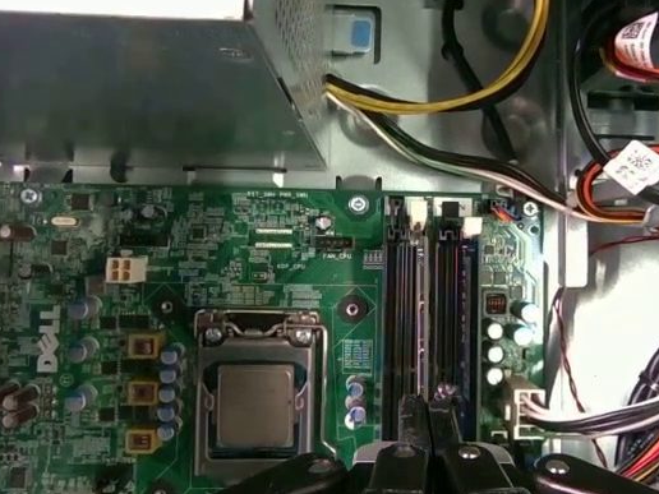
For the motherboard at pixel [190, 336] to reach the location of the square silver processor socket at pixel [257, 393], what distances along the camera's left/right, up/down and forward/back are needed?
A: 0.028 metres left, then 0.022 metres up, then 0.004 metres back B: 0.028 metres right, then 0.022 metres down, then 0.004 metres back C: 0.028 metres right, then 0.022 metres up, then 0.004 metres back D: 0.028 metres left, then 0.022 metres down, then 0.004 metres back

B: 0.028 metres right, then 0.022 metres down, then 0.004 metres back

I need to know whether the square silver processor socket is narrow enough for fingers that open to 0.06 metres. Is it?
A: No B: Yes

B: Yes

